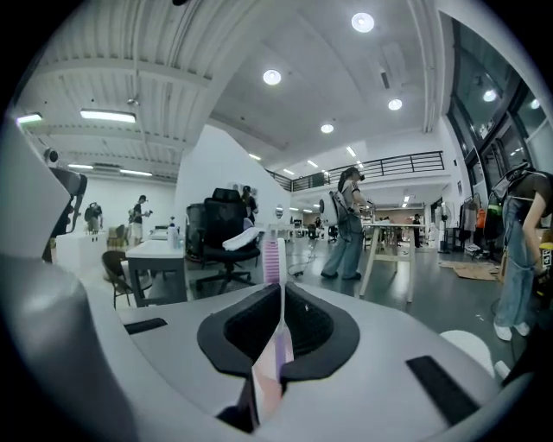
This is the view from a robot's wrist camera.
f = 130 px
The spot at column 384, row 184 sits 4.23m from the camera.
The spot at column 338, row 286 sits 1.36m from the camera.
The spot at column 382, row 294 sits 1.03m from the camera.
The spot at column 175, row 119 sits 1.68m from the camera.
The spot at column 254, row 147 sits 6.85m from the camera.
